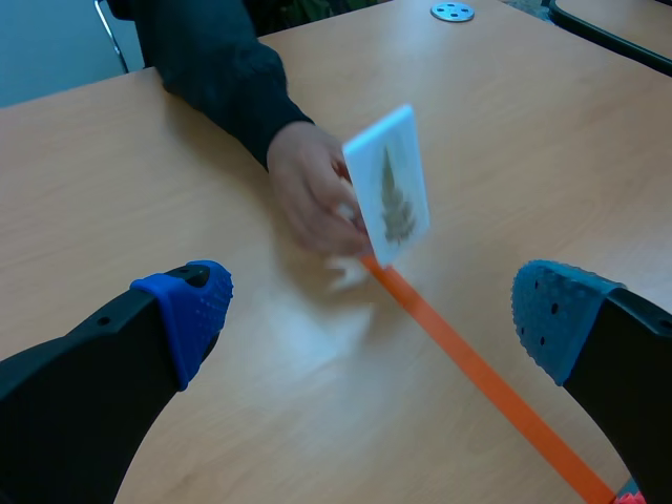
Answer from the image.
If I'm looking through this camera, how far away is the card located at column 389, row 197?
283 millimeters, roughly.

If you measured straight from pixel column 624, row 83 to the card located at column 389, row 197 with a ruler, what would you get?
Around 520 millimeters.

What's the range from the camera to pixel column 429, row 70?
Roughly 578 millimeters from the viewpoint.

